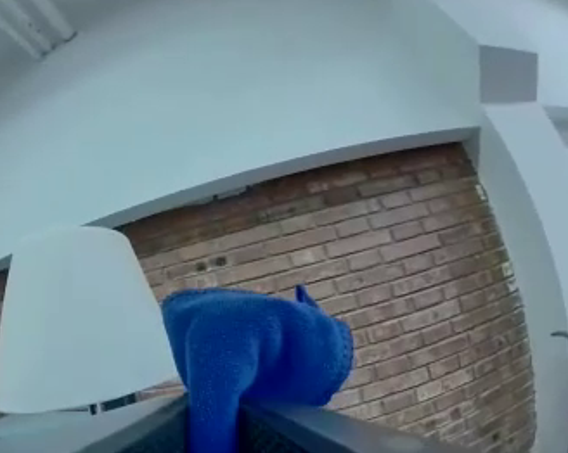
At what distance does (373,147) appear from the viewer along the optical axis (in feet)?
3.02

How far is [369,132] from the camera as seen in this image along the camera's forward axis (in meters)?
0.90

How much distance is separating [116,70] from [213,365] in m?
1.43

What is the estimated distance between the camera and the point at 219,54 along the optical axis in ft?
3.34

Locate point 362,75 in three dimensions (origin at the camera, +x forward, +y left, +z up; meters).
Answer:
(0.992, -0.321, 0.584)

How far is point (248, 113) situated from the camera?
903 mm

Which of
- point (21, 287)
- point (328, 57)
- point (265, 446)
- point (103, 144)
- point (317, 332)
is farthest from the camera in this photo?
point (328, 57)

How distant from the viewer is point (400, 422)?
71.6 cm

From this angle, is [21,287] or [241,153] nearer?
[21,287]

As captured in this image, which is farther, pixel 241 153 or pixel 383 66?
pixel 383 66

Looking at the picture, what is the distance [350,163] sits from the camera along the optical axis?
1.01m

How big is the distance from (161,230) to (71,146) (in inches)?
22.09

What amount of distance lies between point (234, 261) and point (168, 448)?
0.81 m

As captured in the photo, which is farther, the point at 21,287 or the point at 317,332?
the point at 21,287

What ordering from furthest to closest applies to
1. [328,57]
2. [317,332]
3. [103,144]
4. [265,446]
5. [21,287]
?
[328,57], [103,144], [21,287], [317,332], [265,446]

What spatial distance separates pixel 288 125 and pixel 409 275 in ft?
2.11

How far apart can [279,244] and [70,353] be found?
2.512 feet

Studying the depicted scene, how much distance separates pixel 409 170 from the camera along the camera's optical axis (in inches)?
40.02

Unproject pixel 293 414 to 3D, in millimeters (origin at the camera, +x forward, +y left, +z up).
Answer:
(79, -6, -65)

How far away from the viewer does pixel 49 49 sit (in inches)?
43.99

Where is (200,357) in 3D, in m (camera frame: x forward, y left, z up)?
(0.088, 0.031, -0.050)

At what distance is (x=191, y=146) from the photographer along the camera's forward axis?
0.85 metres

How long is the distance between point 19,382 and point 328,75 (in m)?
1.18
